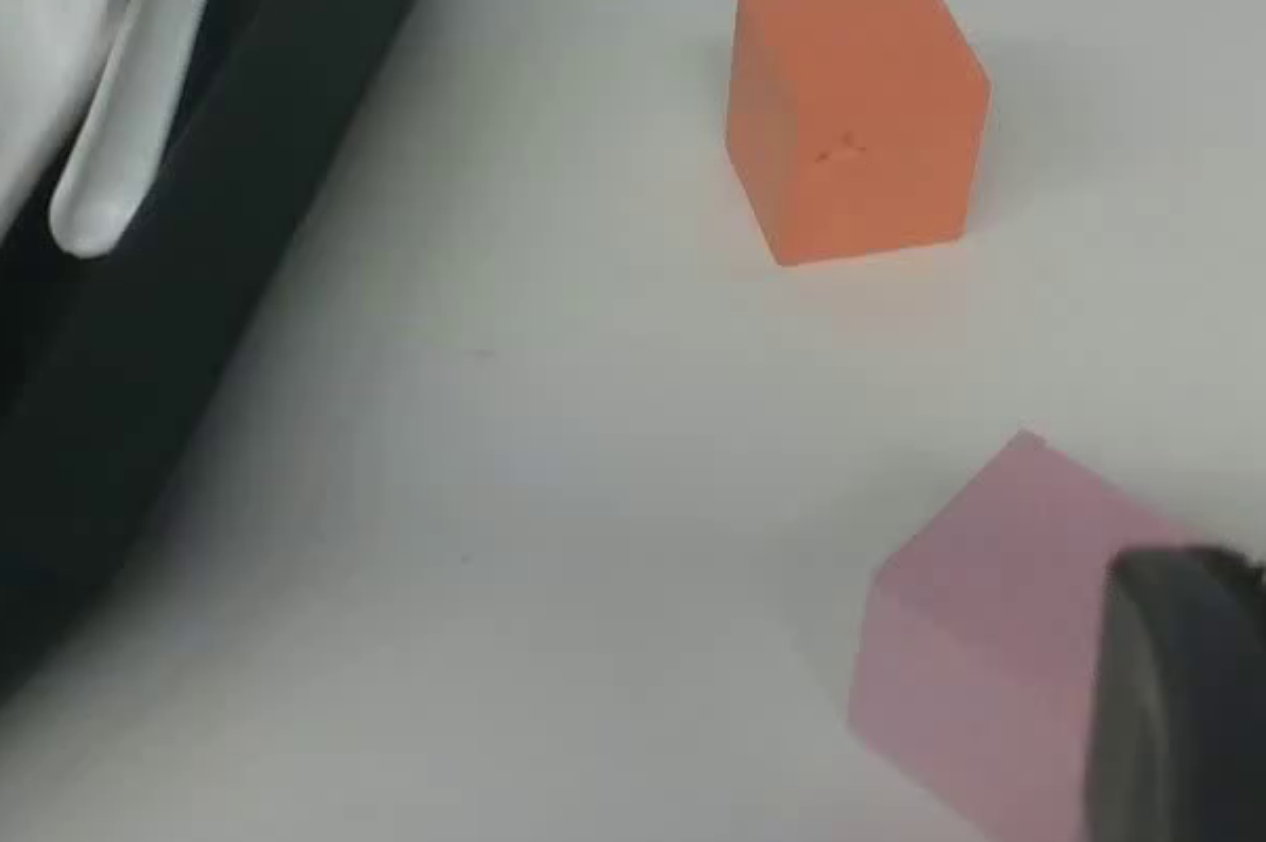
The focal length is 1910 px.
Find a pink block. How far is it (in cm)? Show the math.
Location: (982, 605)
Edge pixels: (949, 802), (1068, 460)
Apparent span = sqrt((1068 - 949)^2 + (802 - 460)^2) = 362 px
Actual span: about 4.8 cm
Depth = focal length * actual span / apparent span = 1910 * 4.8 / 362 = 25.3 cm
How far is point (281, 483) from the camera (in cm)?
30.1
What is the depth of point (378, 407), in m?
0.312
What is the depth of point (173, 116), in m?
0.342
